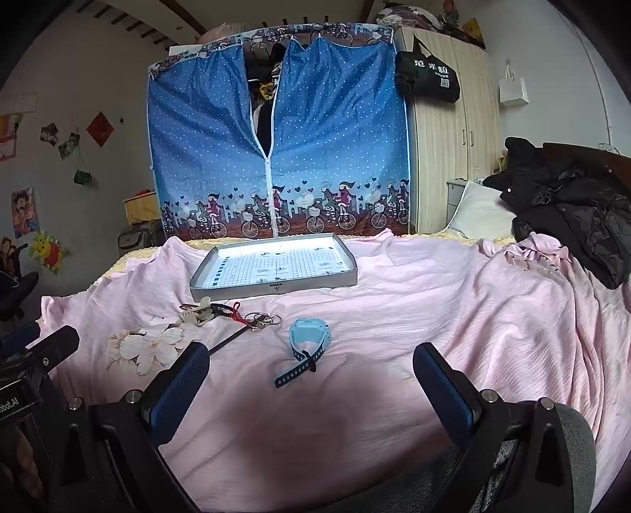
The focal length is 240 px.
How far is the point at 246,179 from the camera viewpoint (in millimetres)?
1183

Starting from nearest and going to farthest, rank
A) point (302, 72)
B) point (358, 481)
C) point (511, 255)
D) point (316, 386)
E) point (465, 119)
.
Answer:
point (358, 481) → point (316, 386) → point (511, 255) → point (302, 72) → point (465, 119)

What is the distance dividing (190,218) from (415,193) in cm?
133.1

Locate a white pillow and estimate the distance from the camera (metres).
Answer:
[479,215], 0.765 metres

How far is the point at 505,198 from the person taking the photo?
65.7 cm

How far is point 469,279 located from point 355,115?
3.443ft

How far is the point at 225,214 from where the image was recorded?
4.167ft

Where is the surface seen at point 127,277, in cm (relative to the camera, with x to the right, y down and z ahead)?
(-46.8, 0.6, 48.9)

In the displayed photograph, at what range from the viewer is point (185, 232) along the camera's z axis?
1.324 meters

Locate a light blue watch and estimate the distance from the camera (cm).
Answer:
(310,336), 31.4 cm

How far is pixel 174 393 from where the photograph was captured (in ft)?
0.226

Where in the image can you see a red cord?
(235, 308)

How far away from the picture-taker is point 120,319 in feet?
1.027

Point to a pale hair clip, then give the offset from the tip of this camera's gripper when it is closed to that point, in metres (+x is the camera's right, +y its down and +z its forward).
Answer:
[197,314], offset (-0.185, 0.027, 0.230)

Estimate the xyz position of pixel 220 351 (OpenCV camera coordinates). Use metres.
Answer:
(-0.115, 0.096, 0.280)

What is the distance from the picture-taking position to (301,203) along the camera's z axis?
1227 millimetres

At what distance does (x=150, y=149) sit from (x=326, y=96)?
1101 millimetres

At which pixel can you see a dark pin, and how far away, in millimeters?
[262,320], 377 millimeters

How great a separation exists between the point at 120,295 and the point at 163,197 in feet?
3.613

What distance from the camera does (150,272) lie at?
1.772 ft

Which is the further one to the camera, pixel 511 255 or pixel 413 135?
pixel 413 135

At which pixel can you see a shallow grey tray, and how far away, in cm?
(272, 286), 45.6 cm

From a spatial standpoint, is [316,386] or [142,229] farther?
[142,229]
